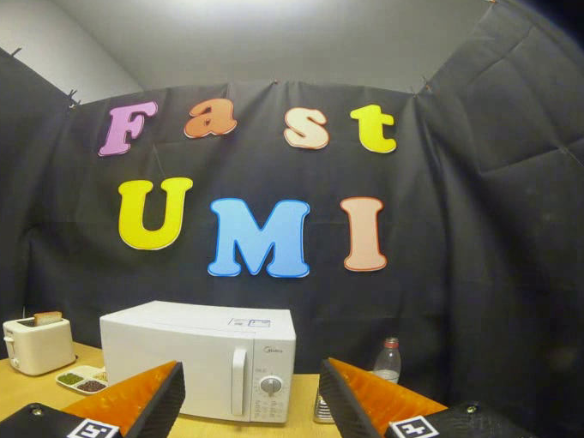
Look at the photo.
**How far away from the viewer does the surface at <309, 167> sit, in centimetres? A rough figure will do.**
Estimated at 105cm.

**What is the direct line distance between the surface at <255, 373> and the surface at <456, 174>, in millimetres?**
~1035mm

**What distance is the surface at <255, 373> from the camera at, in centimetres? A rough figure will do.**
About 42cm.

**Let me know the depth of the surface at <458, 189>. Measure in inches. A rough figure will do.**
I'd say 37in.

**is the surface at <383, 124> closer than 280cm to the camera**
yes

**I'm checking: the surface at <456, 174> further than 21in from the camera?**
yes

